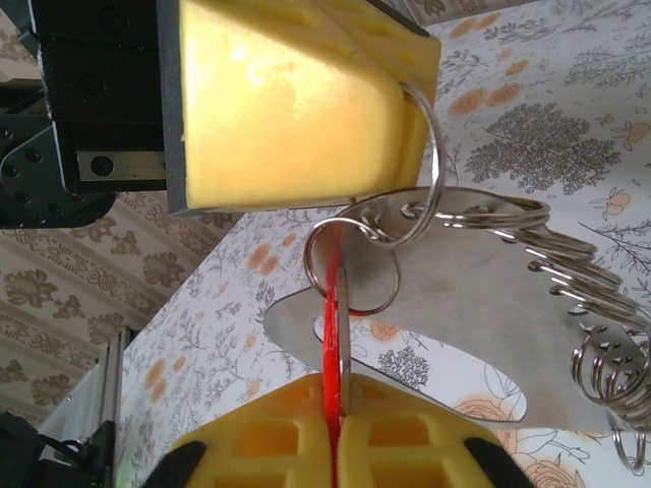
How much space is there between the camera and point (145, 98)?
10.9cm

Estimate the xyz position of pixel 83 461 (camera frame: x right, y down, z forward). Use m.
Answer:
(-0.274, 0.243, 0.439)

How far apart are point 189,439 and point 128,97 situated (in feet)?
0.29

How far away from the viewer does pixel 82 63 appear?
0.10 m

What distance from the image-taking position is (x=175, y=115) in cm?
7.0

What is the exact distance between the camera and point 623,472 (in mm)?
168

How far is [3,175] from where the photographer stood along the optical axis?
17.0cm

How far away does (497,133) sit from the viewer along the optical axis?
0.35 m

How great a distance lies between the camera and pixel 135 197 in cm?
63.7

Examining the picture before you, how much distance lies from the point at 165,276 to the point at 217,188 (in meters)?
0.69

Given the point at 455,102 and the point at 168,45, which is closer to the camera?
the point at 168,45

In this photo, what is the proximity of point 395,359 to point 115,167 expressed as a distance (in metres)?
0.22

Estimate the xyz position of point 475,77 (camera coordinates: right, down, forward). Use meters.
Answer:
(0.161, -0.182, 0.433)

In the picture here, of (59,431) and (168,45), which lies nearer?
(168,45)

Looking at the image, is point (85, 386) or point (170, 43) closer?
point (170, 43)

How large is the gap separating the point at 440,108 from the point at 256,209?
42.2 centimetres

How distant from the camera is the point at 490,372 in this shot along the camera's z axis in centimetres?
23.0
